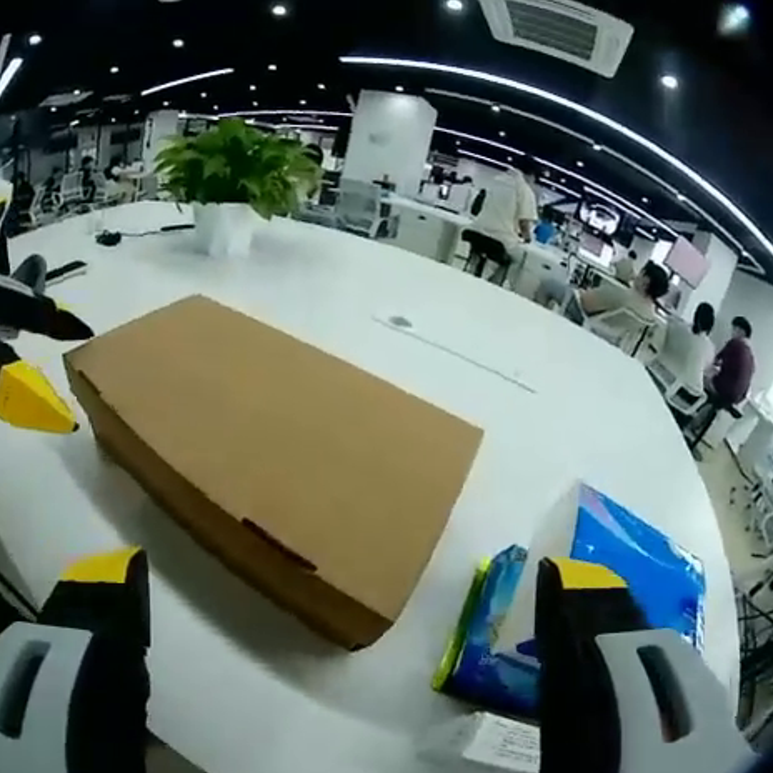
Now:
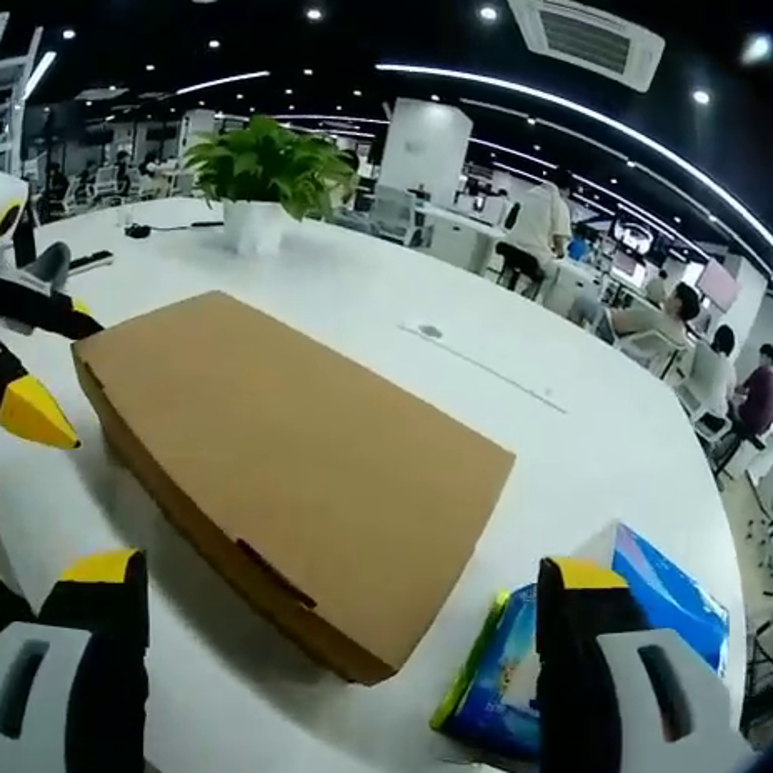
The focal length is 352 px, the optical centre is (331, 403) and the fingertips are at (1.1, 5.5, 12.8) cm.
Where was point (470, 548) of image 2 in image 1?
[446, 517]
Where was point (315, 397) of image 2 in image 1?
[299, 389]
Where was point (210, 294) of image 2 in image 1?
[192, 297]
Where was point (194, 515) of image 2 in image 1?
[197, 503]
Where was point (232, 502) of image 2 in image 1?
[235, 490]
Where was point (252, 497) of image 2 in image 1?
[251, 482]
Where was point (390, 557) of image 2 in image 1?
[376, 525]
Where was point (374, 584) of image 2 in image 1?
[365, 549]
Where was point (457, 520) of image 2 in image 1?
[432, 493]
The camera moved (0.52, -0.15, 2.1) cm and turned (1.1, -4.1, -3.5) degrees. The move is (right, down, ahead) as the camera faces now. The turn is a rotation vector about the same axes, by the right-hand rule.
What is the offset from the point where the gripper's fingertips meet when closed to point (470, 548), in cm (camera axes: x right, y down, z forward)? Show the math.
Same point in image 1: (446, 517)
Lens distortion: too large to triangulate
Depth: about 14.4 cm
Right of the camera: about 6.4 cm
Down from the camera: about 6.8 cm
From the fingertips = (right, down, depth) - fingertips = (6.4, 6.8, 14.4) - (1.1, 5.5, 12.8) = (5.3, 1.3, 1.6) cm
Between the fingers? no
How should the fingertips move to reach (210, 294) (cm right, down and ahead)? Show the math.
Same point in image 1: (192, 297)
Lens distortion: too large to triangulate
Depth: about 30.7 cm
Right of the camera: about -11.4 cm
Down from the camera: about -10.3 cm
From the fingertips = (right, down, depth) - fingertips = (-11.4, -10.3, 30.7) - (1.1, 5.5, 12.8) = (-12.5, -15.8, 17.9) cm
Between the fingers? no
